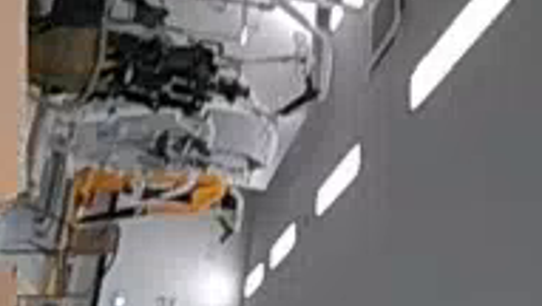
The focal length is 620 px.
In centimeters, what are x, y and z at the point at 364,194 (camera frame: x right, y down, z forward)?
(79.9, 37.1, 544.7)

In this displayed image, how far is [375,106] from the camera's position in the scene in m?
5.63

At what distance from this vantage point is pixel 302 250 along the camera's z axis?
721.5cm

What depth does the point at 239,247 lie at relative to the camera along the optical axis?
8.98 meters

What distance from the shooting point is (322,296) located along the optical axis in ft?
20.10

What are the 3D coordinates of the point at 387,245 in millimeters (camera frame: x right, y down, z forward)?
(869, 709, 4712)

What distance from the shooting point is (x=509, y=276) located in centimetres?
304.1

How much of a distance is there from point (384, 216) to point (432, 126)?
885 mm

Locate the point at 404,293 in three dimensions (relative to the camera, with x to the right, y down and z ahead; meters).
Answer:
(0.901, 0.966, 4.216)

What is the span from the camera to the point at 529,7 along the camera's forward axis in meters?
3.43

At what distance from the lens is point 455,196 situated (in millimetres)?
3777

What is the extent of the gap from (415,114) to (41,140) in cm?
273.5

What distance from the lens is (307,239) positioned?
7130 millimetres

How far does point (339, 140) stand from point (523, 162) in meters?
3.51

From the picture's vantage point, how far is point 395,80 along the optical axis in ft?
17.27

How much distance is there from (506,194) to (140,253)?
6325 millimetres
